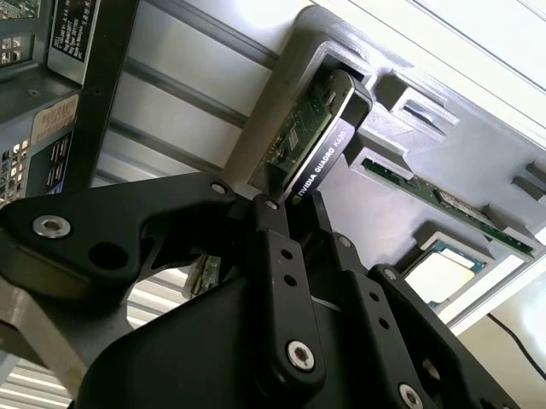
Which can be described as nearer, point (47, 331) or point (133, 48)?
point (47, 331)

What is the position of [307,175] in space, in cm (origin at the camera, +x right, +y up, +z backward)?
(1.5, 1.2, -14.1)

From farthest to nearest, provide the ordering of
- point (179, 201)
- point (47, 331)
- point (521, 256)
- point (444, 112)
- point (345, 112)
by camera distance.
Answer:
point (521, 256), point (444, 112), point (345, 112), point (179, 201), point (47, 331)

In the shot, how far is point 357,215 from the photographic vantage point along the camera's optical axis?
23.1cm

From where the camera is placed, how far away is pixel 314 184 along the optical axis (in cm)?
14.3

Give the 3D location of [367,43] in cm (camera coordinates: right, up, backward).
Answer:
(5.0, 8.5, -17.7)

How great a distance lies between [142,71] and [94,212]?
0.462ft

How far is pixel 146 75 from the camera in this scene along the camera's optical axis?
0.19 meters

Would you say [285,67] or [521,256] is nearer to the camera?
[285,67]

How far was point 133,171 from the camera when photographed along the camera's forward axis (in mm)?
223

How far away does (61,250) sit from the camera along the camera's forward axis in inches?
2.46

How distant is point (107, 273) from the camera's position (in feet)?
0.21

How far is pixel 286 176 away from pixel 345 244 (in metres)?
0.04

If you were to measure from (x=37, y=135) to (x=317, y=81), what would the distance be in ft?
0.43

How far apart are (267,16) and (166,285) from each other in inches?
8.56

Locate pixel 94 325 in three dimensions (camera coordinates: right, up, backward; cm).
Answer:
(-3.3, -2.3, -6.3)

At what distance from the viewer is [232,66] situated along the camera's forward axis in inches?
7.35

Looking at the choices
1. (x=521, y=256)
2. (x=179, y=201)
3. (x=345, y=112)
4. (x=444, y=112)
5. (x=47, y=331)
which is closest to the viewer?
(x=47, y=331)

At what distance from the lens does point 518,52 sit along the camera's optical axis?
7.09 inches

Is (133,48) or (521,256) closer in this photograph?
(133,48)

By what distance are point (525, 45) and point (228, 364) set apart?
0.22 m

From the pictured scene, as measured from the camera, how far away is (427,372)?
9.0 centimetres

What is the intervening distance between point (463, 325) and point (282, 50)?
0.28 metres
